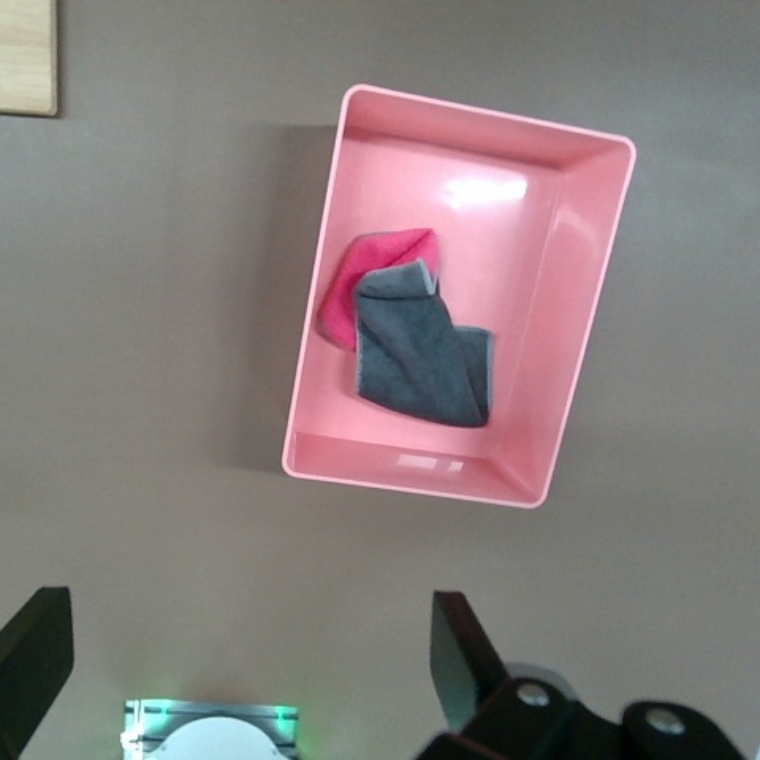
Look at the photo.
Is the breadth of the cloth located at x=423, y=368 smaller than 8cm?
no

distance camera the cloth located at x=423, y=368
approximately 58.4cm

